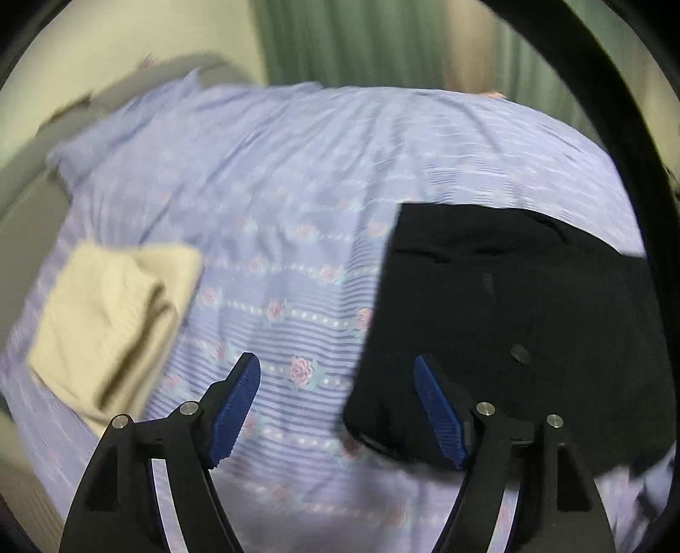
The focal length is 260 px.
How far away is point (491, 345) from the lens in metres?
0.162

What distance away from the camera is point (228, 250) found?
27.6cm

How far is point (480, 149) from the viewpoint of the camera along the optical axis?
0.352 metres

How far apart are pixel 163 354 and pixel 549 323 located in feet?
1.132

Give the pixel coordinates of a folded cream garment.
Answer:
(111,314)

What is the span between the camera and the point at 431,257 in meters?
0.197

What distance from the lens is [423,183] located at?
0.296m

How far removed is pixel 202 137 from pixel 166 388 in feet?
1.699

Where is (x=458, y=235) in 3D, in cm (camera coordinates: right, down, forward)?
(10.2, -4.4, 19.9)

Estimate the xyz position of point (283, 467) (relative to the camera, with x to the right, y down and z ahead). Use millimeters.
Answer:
(-36, 122, 146)

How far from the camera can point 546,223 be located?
0.652 ft

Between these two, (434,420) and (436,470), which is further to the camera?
(436,470)

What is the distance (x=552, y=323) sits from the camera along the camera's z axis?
0.158m

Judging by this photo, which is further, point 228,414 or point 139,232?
point 139,232

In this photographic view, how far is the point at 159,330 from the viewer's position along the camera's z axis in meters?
0.205

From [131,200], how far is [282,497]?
482mm

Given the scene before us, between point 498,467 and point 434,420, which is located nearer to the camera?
point 498,467

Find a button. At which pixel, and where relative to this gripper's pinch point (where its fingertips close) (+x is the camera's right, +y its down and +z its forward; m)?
(518, 353), offset (0.134, 0.012, 0.023)

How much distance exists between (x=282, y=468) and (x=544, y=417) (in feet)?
0.608
